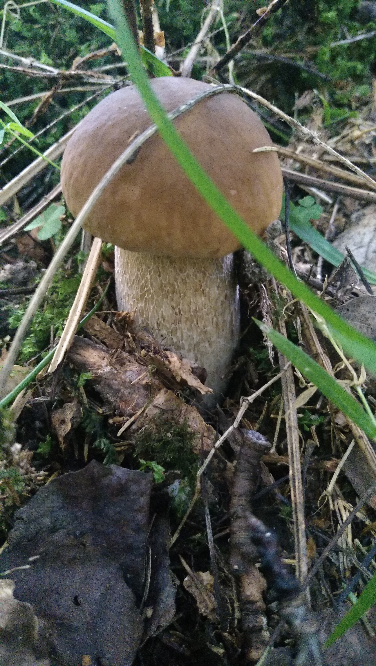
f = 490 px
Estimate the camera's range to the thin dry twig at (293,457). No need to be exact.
Somewhere near 6 inches.

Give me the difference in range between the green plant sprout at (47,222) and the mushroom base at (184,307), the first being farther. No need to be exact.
The green plant sprout at (47,222) is farther by 1 inch.

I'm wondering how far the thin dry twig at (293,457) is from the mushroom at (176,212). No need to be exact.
Close to 3 inches.

